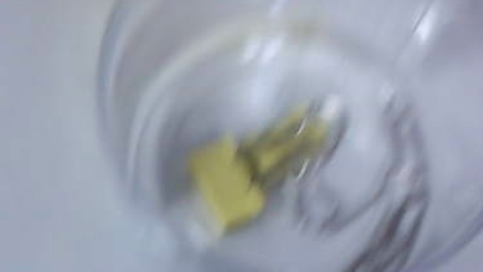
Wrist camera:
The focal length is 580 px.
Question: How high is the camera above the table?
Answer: The camera is at 18.5 centimeters.

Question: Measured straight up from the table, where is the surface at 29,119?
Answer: It's 0.0 centimeters up.

